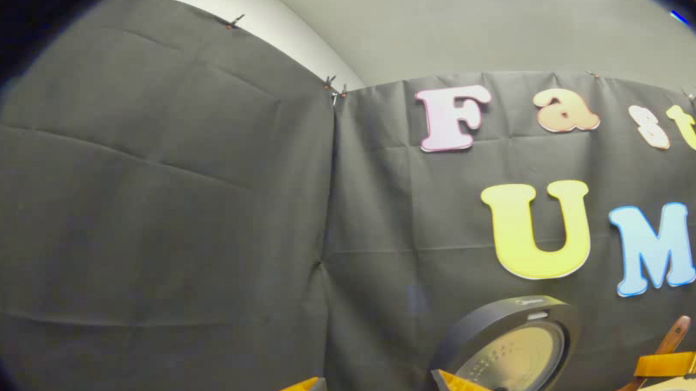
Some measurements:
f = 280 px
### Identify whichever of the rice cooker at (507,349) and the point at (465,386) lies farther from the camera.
the rice cooker at (507,349)

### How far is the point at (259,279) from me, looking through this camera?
68.7 centimeters

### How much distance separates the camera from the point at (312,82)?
118.2 centimeters

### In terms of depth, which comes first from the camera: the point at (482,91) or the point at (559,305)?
the point at (559,305)

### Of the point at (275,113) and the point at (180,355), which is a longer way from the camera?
the point at (275,113)

